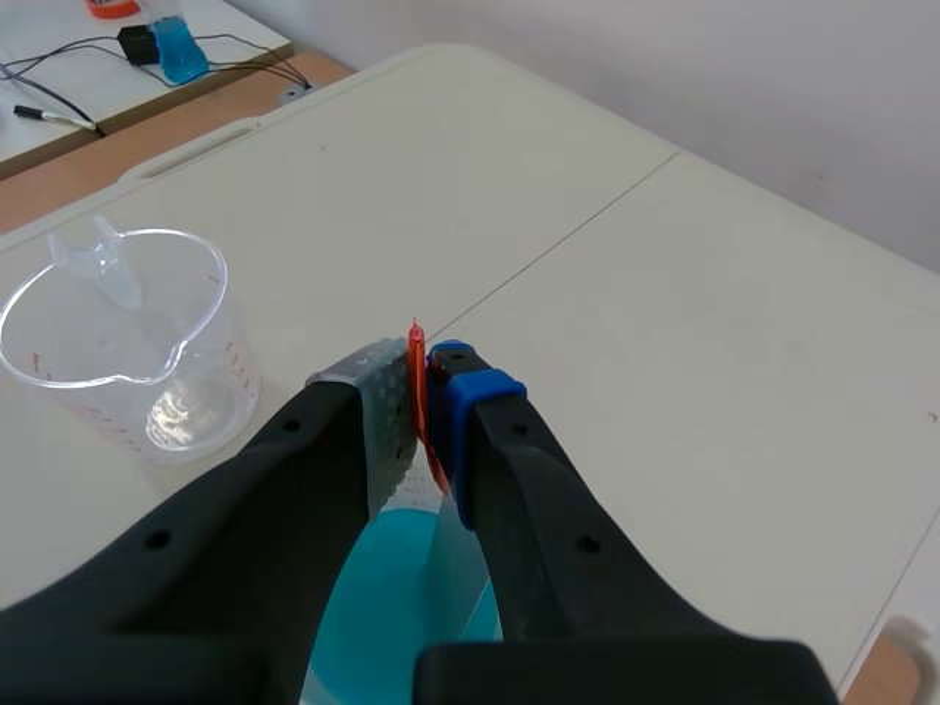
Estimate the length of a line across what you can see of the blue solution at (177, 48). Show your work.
True size ≈ 5.9 cm
Opposite edges: (160, 57), (194, 40)
Size in the image = √((194 − 160)² + (57 − 40)²) = 38 px
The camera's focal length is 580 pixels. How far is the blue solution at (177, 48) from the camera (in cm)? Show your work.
Distance = focal length × true size / size in the image = 580 × 5.9 / 38 = 90.1 cm
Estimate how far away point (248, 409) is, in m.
0.309
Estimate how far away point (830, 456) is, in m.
0.304
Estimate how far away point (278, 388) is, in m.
0.327
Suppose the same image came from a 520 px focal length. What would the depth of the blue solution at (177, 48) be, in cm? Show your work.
Distance = focal length × true size / size in the image = 520 × 5.9 / 38 = 80.7 cm
